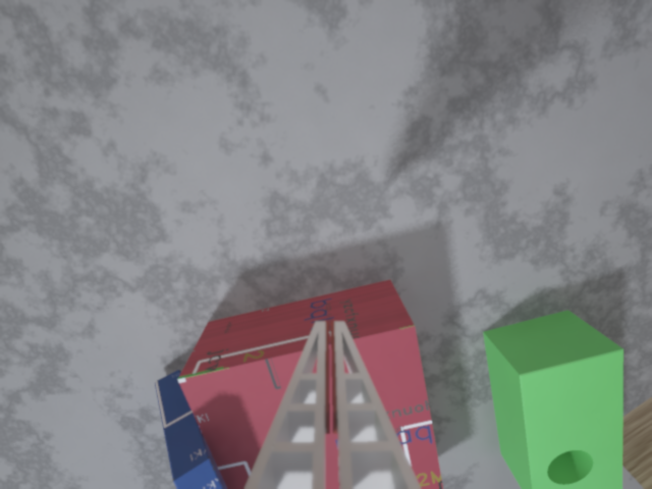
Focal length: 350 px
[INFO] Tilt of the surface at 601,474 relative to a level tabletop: 0 degrees
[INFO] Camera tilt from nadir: 19 degrees
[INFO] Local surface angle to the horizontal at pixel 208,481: 29 degrees
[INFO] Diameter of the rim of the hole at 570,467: 0.024 m
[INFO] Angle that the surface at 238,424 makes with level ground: 0 degrees
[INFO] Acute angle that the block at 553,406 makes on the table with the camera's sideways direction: 75 degrees
